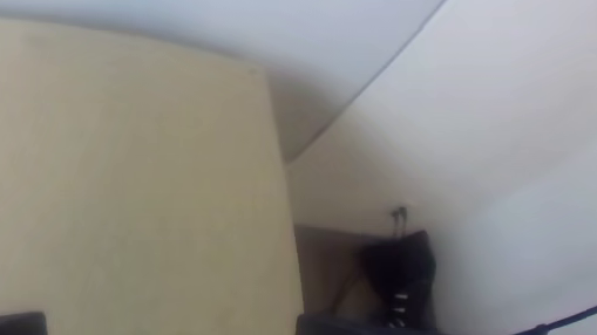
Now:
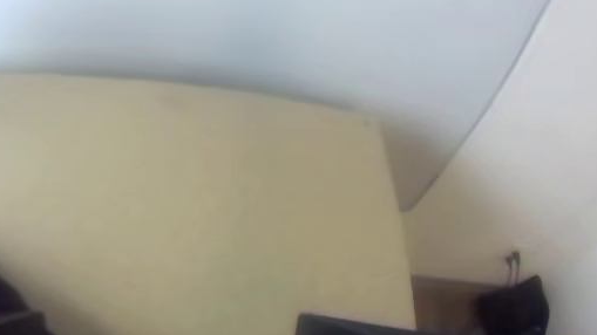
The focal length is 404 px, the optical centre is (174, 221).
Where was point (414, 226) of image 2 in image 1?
[296, 176]
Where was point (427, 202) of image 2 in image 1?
[311, 153]
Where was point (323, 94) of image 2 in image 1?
[208, 38]
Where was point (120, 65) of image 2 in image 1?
out of view
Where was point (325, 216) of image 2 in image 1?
[202, 168]
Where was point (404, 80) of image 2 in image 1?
[298, 30]
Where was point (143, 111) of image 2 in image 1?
[8, 51]
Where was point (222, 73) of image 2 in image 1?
[100, 11]
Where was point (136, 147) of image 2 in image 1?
out of view
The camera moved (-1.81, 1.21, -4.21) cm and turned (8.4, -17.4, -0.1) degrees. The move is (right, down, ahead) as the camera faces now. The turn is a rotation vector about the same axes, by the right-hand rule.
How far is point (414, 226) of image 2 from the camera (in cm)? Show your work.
Match in image 1: (296, 176)
Lens distortion: too large to triangulate
Depth ≈ 98.2 cm
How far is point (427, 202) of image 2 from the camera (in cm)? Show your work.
Match in image 1: (311, 153)
Lens distortion: too large to triangulate
Depth ≈ 88.1 cm
